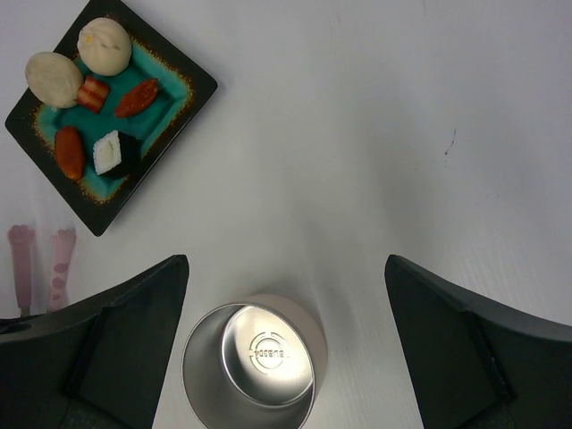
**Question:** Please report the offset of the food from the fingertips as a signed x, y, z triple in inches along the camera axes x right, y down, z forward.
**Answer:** (-7.6, -7.9, 8.4)

